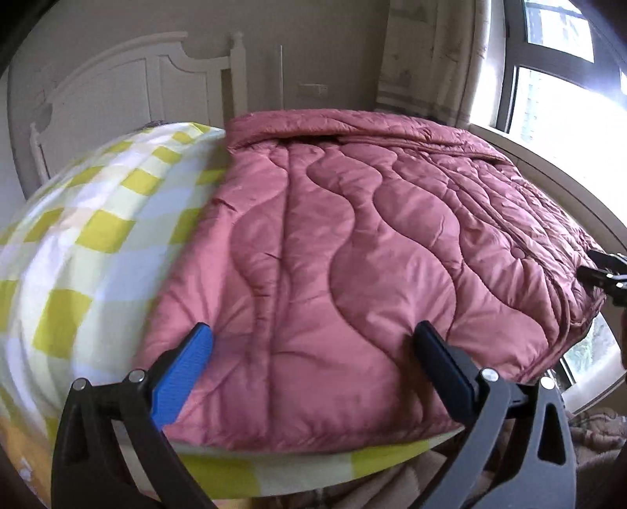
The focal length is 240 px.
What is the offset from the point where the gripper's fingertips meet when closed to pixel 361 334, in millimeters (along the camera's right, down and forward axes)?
(24, 1, -23)

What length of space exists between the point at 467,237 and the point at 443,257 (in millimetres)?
40

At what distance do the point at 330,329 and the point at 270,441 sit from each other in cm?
5.8

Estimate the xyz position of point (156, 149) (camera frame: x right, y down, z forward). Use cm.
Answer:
(-28.5, -20.0, 34.9)

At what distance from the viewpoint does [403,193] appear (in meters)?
0.19

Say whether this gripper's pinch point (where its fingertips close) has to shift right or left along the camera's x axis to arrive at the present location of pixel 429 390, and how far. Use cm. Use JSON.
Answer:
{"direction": "right", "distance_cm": 5.4}

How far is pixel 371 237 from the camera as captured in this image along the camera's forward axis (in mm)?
153

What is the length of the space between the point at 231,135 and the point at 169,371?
0.31m

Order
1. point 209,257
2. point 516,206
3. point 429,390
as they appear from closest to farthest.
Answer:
point 429,390 → point 209,257 → point 516,206

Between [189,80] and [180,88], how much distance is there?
0.204ft

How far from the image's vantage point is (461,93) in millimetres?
531

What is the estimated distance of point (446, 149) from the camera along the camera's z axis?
1.033 ft

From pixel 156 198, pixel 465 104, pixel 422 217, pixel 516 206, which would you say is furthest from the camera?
pixel 465 104

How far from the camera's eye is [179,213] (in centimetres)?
22.4

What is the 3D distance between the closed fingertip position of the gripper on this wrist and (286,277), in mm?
28

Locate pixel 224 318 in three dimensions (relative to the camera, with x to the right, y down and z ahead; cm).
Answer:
(-4.5, 3.1, 11.7)

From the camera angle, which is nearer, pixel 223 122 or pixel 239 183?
pixel 239 183

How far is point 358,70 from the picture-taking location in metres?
1.00

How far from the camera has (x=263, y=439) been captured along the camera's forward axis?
0.247ft

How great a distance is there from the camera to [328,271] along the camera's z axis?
0.444 ft

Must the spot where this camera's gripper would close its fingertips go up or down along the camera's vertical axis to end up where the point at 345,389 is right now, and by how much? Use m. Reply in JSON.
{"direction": "down", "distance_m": 0.020}

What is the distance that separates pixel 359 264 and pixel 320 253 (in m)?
0.02

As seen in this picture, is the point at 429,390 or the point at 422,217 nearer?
the point at 429,390

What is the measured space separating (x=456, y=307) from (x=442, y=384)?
55 mm

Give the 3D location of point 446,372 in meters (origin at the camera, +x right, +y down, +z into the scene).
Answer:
(0.052, 0.044, 0.075)

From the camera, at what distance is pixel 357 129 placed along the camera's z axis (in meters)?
0.30

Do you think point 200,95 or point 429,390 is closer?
point 429,390
